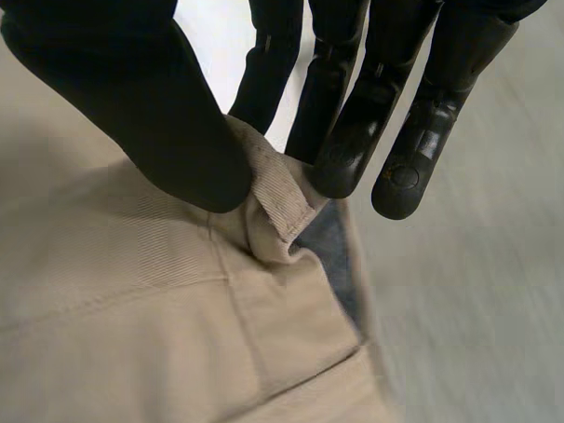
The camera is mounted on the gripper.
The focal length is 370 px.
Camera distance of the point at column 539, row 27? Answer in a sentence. Along the camera's viewing axis, the point at column 539, row 27 is 0.657 meters out.
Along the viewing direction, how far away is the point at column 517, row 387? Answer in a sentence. Seen from the camera, the point at column 517, row 387 lies at a depth of 0.491 meters.
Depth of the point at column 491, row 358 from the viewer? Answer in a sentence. In this image, the depth of the point at column 491, row 358 is roughly 0.515 meters.
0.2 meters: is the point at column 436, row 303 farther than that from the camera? Yes
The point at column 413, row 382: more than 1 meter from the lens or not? No
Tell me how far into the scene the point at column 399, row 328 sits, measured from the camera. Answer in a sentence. From the look of it, the point at column 399, row 328 is 0.585 meters from the camera.
